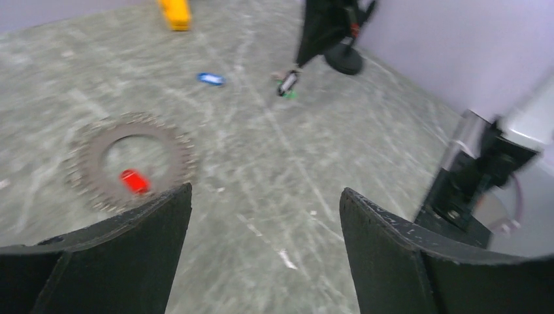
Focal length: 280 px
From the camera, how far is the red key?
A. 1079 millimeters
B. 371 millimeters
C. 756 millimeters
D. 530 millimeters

B

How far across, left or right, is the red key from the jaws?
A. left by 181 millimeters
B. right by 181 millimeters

A

